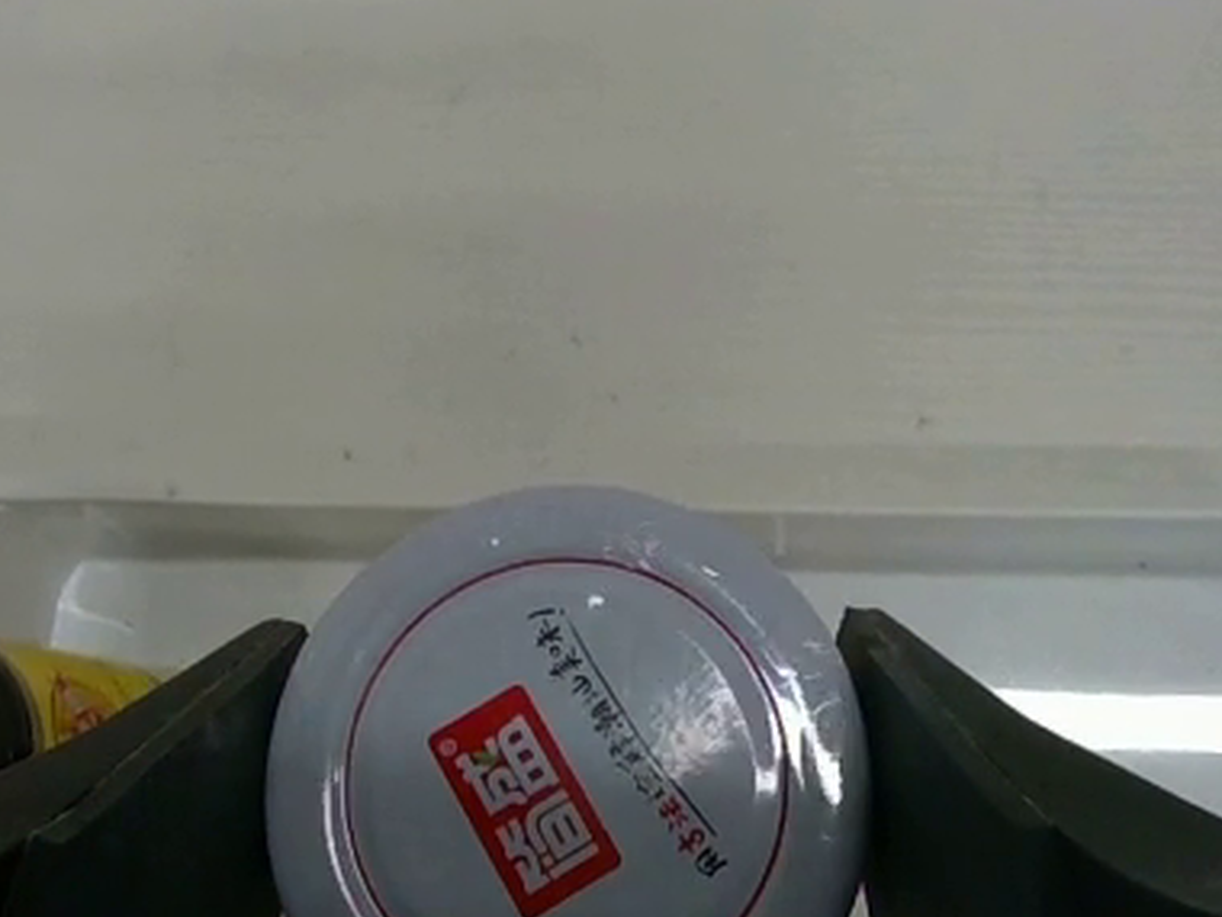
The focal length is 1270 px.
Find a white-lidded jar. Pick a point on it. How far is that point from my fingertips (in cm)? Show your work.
Where the fingertips would meet: at (574, 645), depth: about 14.9 cm
White-lidded jar: at (570, 777), depth: about 11.3 cm
Ahead = object depth - fingertip depth = 11.3 - 14.9 = -3.6 cm
Right of the fingertips: about 0.1 cm
Down from the fingertips: about 0.7 cm
Total distance = sqrt(ahead^2 + right^2 + down^2) = sqrt((-3.6)^2 + 0.1^2 + 0.7^2) = 3.7 cm
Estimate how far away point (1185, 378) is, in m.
0.257
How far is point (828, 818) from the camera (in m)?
0.114
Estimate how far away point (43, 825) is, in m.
0.087
